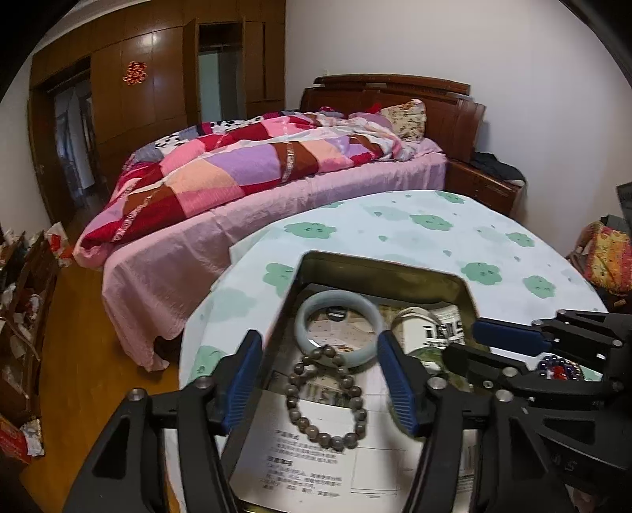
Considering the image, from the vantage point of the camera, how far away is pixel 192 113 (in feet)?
6.990

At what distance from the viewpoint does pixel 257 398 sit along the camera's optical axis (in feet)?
0.460

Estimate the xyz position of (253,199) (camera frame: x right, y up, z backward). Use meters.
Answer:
(-0.213, 0.238, -0.751)

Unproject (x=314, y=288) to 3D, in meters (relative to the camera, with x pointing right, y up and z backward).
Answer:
(-0.004, -0.015, -0.225)

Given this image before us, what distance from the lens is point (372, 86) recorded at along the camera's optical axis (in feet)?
5.590

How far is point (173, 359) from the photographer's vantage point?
0.786 metres

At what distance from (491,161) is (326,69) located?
2.118 meters

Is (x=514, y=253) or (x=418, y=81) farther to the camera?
(x=418, y=81)

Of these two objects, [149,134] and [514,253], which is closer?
[514,253]

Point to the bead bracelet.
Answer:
(326, 399)

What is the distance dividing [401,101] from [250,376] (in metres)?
2.091

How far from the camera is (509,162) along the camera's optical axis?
4.077 feet

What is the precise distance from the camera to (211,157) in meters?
0.733

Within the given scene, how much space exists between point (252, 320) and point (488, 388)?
17.9 centimetres

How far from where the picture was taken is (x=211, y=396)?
7.0 centimetres

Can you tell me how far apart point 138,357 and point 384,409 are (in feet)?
2.778

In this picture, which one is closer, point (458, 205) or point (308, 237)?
point (308, 237)

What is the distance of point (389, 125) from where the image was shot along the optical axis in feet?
4.643
